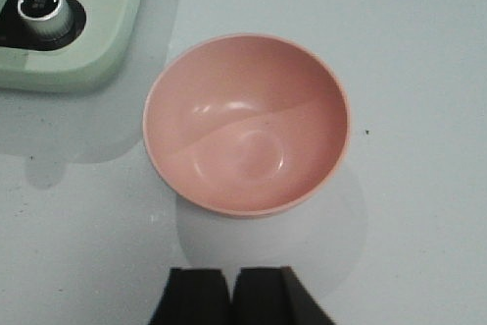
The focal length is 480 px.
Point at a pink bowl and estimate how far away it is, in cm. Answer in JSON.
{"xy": [246, 121], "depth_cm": 36.1}
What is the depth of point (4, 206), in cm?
35.8
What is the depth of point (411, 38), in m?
0.40
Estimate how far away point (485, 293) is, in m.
0.32
